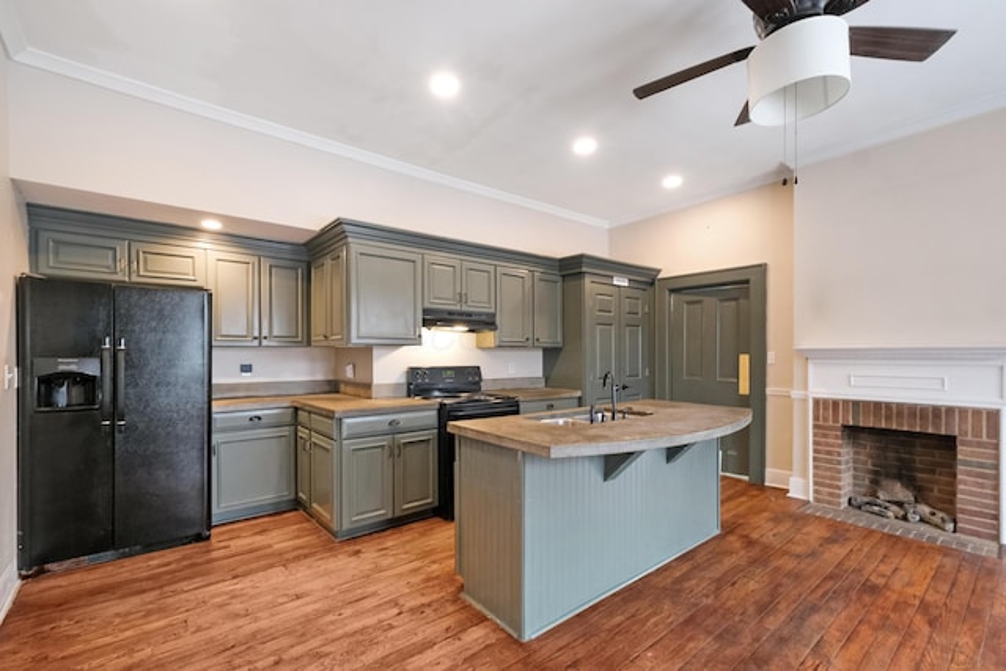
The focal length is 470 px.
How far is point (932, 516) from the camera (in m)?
3.39
